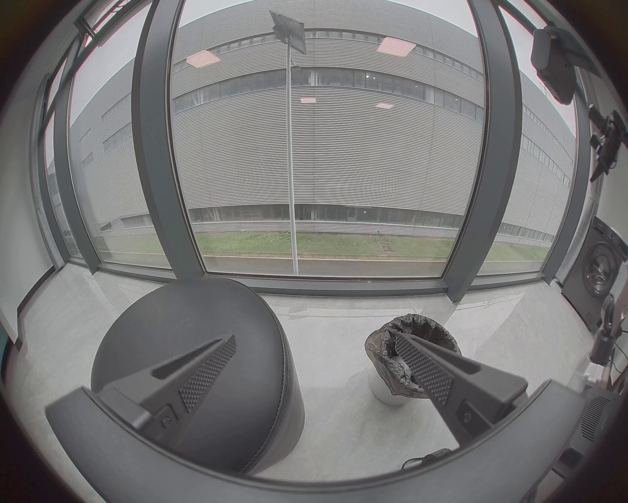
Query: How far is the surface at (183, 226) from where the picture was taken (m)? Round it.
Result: 0.69 m.
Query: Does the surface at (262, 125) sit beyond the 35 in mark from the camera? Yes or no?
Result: no
